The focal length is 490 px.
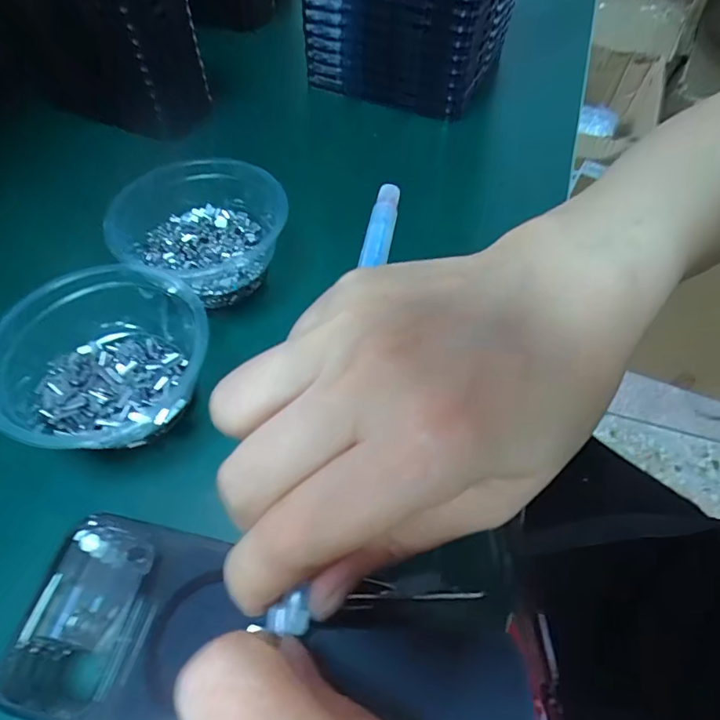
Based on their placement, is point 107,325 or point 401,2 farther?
point 401,2

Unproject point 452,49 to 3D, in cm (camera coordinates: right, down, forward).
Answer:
(7.8, -26.4, 41.8)

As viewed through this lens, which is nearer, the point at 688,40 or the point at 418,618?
the point at 418,618

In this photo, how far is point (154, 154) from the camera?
1.590 ft

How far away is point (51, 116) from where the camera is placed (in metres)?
0.469

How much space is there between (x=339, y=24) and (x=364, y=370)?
44.3 centimetres

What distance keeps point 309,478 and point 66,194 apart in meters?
0.535

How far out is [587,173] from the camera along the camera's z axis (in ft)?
3.613

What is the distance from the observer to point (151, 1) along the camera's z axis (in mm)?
388

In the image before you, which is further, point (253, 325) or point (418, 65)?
point (418, 65)

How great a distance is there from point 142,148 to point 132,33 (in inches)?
4.74

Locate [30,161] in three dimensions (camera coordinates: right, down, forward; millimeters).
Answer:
(-328, -198, 492)

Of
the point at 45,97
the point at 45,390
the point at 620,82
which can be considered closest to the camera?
the point at 45,390

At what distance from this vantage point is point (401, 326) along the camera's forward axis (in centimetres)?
12.2

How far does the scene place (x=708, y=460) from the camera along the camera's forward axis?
1108 mm

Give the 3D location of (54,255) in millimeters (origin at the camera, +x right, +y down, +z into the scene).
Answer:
(-339, -116, 546)

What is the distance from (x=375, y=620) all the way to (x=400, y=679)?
1.5cm

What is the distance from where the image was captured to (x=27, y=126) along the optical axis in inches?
18.57

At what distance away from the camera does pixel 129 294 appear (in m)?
0.283

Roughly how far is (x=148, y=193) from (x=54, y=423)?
0.553 ft

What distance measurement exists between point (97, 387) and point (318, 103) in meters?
0.376

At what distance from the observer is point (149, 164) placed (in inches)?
19.56

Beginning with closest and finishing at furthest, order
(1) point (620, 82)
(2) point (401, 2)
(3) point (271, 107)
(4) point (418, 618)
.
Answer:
(4) point (418, 618), (2) point (401, 2), (3) point (271, 107), (1) point (620, 82)
